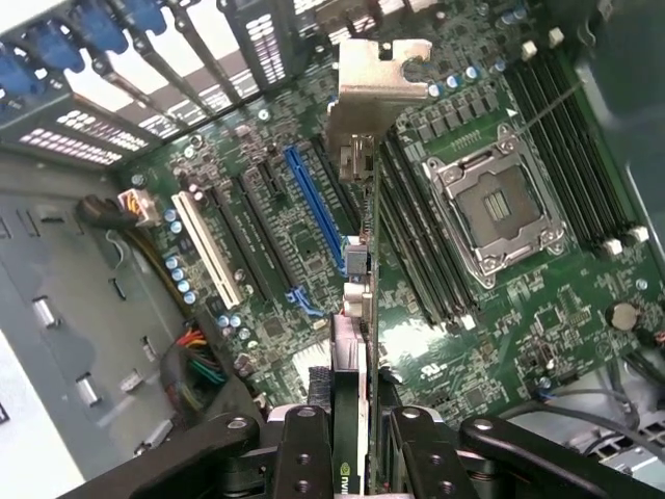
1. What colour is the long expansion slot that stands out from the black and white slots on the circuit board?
Blue
2. So how far away from us is the green motherboard near 561,312 in this picture? Round it. Answer in a sentence.
The green motherboard near 561,312 appears at a camera distance of 30 cm.
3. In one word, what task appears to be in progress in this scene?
Assembly
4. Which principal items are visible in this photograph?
Motherboard, graphics card, gripper, computer case, processor socket, memory slots, cables
